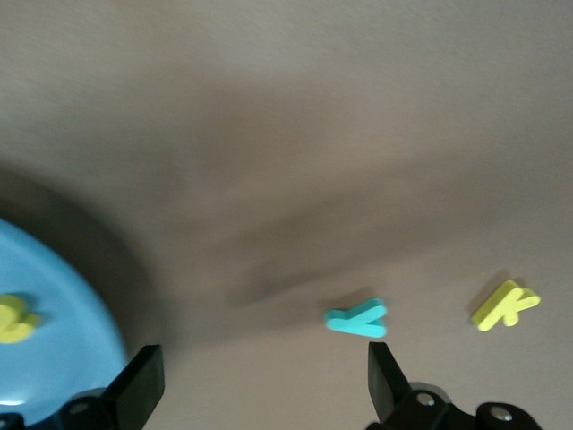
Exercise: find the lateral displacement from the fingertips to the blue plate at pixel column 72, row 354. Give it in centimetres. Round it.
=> left: 11 centimetres
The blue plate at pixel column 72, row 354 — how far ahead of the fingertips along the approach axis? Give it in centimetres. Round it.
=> 2 centimetres
